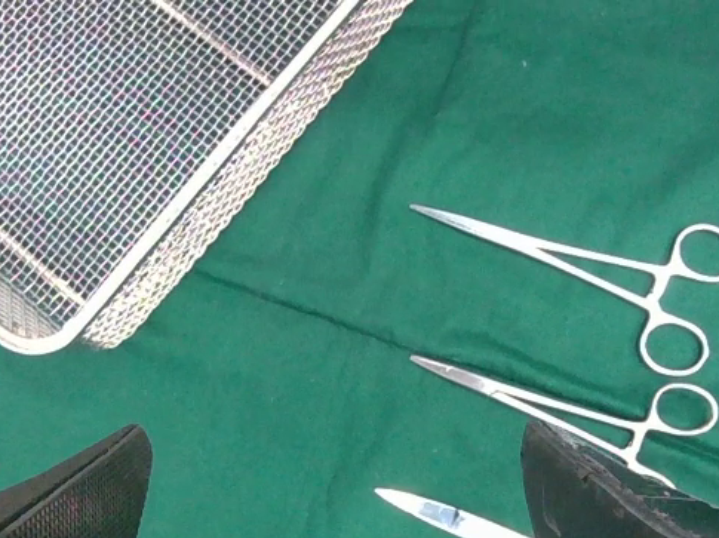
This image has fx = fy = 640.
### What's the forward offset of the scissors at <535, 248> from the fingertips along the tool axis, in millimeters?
The scissors at <535, 248> is 164 mm ahead.

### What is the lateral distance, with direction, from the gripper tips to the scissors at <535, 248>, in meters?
For the scissors at <535, 248>: 0.099 m right.

